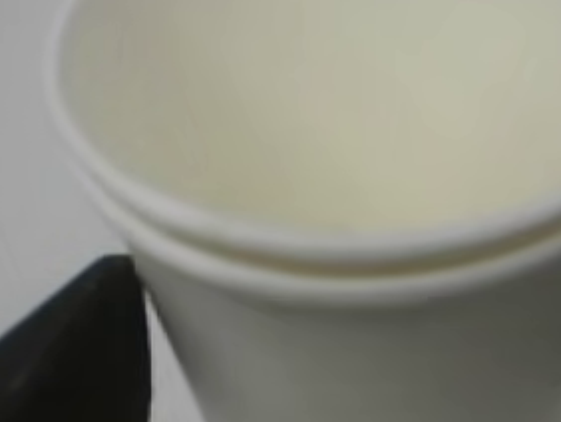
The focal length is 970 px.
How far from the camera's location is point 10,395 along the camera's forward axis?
9.1cm

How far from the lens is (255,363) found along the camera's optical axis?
105 millimetres

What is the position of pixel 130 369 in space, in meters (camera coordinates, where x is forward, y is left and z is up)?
(0.117, 0.016, -0.017)

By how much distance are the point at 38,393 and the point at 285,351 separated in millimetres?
23

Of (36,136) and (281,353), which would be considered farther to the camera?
(36,136)

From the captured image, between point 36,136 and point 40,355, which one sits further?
point 36,136

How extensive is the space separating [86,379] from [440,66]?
0.219ft

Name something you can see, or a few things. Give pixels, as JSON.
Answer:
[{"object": "cup", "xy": [382, 259]}]

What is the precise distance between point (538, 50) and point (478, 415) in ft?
0.16

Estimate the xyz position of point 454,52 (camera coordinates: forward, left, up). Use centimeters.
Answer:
(13.8, -2.5, 2.3)

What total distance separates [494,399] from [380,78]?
54 mm

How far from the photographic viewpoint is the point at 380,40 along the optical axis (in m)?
0.14

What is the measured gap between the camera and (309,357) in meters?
0.10

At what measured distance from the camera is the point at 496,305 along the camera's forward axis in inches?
3.83

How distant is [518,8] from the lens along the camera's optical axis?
128mm

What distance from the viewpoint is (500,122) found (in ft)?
0.45

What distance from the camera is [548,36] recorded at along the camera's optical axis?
0.414ft

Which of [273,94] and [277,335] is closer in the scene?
[277,335]
